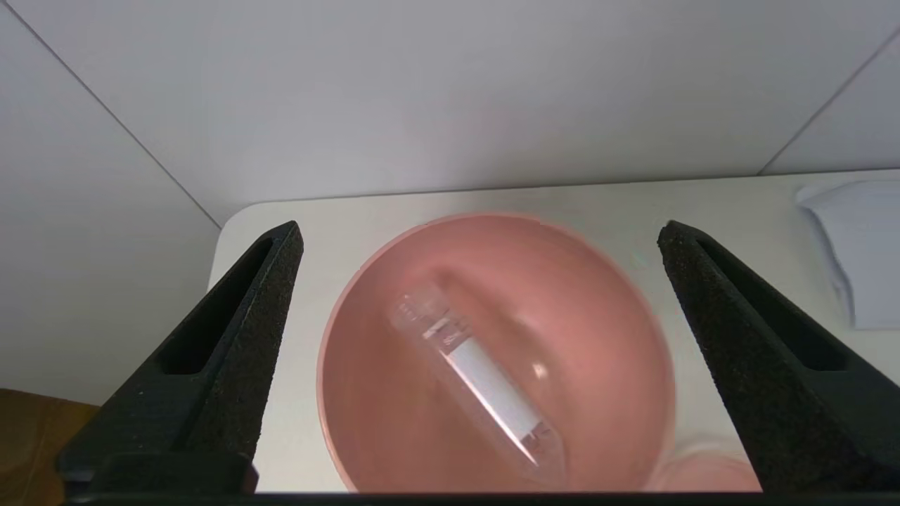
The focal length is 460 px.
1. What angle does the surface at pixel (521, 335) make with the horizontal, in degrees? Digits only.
20
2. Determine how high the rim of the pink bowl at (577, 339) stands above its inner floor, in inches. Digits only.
2.6
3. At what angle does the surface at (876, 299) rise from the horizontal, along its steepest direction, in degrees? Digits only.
0
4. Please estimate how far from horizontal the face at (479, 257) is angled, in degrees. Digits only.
67
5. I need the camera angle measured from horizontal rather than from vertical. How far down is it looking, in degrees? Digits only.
64
